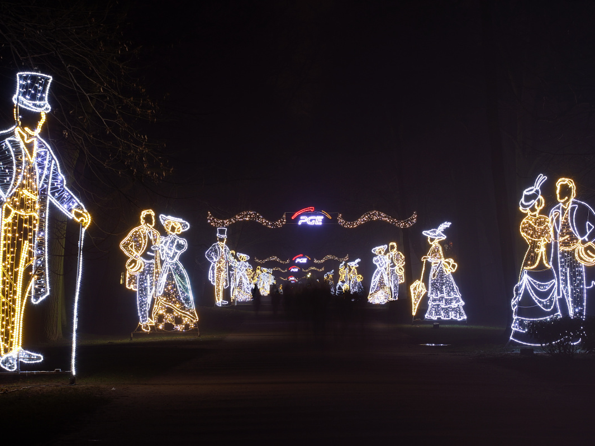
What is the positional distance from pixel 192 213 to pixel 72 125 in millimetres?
26276

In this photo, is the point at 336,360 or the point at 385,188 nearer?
the point at 336,360

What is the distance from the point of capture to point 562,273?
14.0m

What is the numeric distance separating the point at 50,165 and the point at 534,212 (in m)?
11.1

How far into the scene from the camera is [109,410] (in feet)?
23.6

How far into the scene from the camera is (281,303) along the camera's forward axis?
48.5 meters

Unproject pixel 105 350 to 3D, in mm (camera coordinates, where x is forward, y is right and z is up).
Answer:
(14022, -4424, -2946)

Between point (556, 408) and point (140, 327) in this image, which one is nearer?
point (556, 408)

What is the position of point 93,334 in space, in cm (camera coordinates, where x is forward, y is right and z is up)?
(1967, -659, -361)

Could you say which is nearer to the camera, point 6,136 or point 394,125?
point 6,136

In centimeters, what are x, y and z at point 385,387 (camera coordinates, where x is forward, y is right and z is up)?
(878, 125, -234)

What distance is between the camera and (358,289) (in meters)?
44.8

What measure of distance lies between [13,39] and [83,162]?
985cm

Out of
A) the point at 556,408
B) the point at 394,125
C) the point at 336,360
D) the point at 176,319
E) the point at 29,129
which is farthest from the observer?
the point at 394,125

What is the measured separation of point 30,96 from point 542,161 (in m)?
20.5

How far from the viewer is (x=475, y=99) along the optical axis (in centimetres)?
2553

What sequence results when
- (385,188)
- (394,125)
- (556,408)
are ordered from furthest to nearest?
1. (385,188)
2. (394,125)
3. (556,408)

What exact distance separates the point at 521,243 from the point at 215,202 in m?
19.0

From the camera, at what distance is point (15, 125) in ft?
28.5

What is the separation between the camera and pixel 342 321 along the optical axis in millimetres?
25376

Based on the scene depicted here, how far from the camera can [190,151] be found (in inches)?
812

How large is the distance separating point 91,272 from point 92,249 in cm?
112

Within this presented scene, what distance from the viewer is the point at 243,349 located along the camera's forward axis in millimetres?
14561
